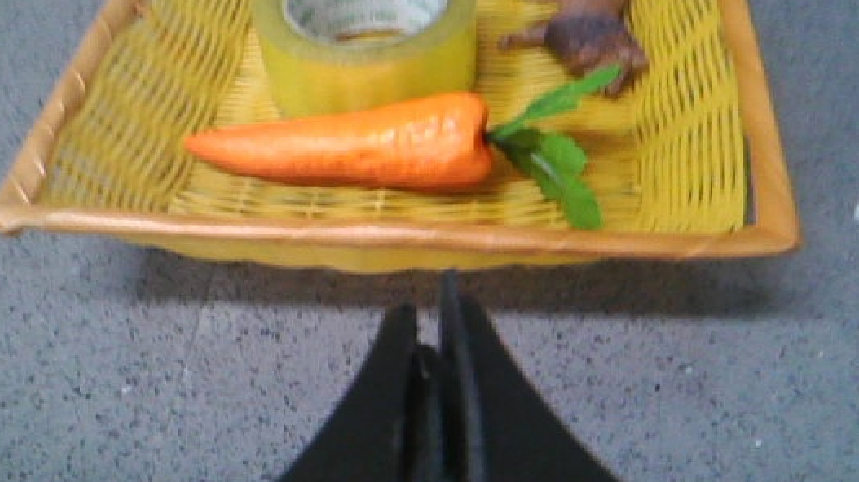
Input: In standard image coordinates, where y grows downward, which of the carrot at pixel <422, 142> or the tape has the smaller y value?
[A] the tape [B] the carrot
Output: [A] the tape
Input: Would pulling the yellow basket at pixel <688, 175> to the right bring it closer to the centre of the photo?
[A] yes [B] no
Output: [B] no
